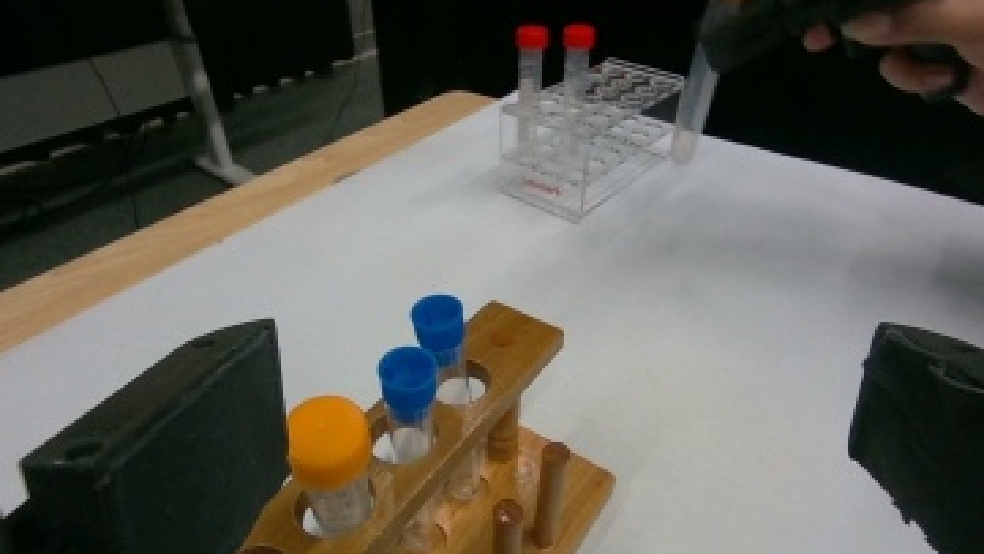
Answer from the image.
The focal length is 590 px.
If the rule is 'grab the red cap @ (579, 31) unless it is closer to the camera than the blue cap @ (404, 369)', should the red cap @ (579, 31) be grabbed?
yes
Would pushing the blue cap @ (404, 369) to the right, as seen from the camera, move it toward the red cap @ (579, 31)?
yes
Which way do you tap the red cap @ (579, 31), left or right in this view, to close the gap between it and the blue cap @ (404, 369)?
left
Assuming they are the same real size, which would fill more of this camera's frame, the red cap @ (579, 31) or the blue cap @ (404, 369)?
the blue cap
In top-left-origin pixel coordinates, would checking whether the y of the blue cap @ (404, 369) is below the y of the red cap @ (579, 31) numerically return true?
no
